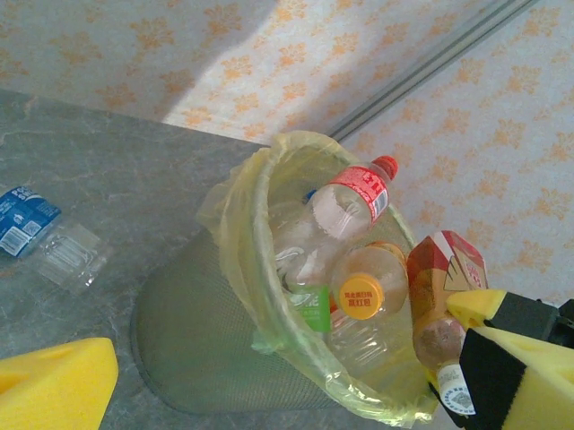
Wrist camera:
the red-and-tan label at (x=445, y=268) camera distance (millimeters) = 306
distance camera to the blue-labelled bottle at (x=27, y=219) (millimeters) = 348
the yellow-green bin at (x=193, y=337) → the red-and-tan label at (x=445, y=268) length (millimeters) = 237
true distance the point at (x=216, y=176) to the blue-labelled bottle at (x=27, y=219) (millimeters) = 343
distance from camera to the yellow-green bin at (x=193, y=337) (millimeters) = 330
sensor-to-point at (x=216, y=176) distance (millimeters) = 655
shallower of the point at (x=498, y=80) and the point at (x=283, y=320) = point at (x=283, y=320)
